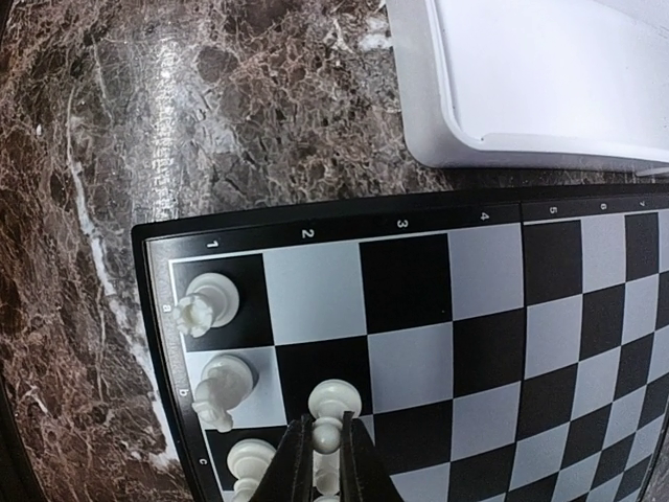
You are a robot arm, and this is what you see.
[request] Tell me the distance from the viewpoint to point <207, 387>.
[reply] 91 millimeters
[request] Checking: how far is point <438, 247> from my camera right now?
[reply] 119 millimeters
[request] Is it more than 200 millimeters from the camera to point <199, 159>?
[reply] nope
[request] Need depth of point <423, 294> from the camera.
[reply] 120 millimeters
